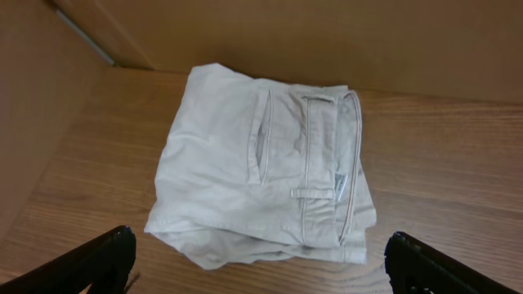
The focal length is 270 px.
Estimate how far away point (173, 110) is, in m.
0.465
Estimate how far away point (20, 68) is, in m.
0.386
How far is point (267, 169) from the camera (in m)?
0.366
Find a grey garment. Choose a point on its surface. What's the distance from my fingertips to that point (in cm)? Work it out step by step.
Where the fingertips would meet: pixel (259, 242), depth ≈ 9.5 cm
Grey garment: pixel (264, 140), depth ≈ 37.3 cm
Forward = object depth − fingertip depth = 37.3 − 9.5 = 27.8 cm
Right of the fingertips ≈ 0.4 cm
Down from the fingertips ≈ -4.5 cm
Distance = √(forward² + right² + down²) = √(27.8² + 0.4² + (-4.5)²) = 28.2 cm
